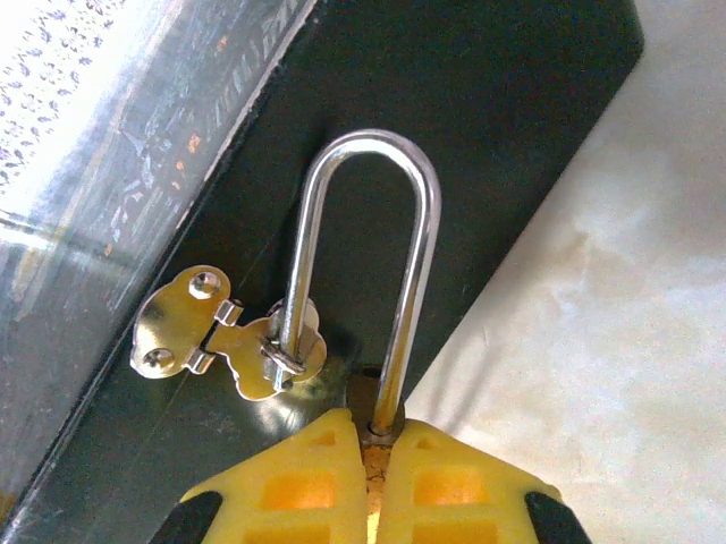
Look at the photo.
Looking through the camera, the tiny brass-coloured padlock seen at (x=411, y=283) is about 3.1 inches away.
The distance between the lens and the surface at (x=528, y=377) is 4.4 inches.
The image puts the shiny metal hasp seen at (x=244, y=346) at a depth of 3.6 inches.
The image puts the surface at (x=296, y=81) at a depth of 3.1 inches.
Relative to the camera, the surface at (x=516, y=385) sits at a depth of 4.5 inches.
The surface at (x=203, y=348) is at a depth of 3.5 inches.
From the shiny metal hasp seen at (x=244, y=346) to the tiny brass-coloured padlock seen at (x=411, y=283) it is 1.5 inches.
